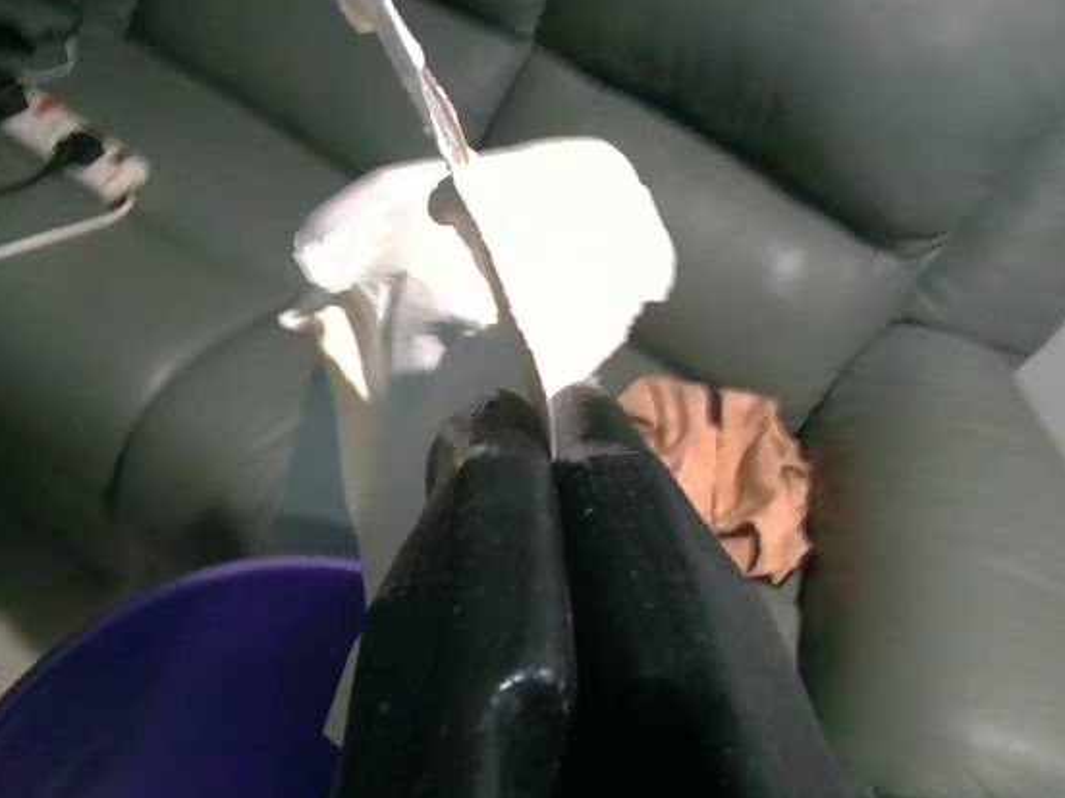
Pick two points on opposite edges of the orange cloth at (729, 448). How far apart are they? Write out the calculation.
Real span: about 20.7 cm
Endpoints: (679, 379), (808, 554)
Span in pixels = sqrt((808 - 679)^2 + (554 - 379)^2) = 217 px
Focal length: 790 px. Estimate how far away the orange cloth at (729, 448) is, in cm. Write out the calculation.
Depth = focal length * real span / span in pixels = 790 * 20.7 / 217 = 75.4 cm
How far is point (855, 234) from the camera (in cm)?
85.9
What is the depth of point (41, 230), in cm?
68.2
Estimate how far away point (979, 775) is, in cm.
47.0
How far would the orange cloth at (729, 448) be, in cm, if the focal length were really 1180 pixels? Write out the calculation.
Depth = focal length * real span / span in pixels = 1180 * 20.7 / 217 = 112.6 cm
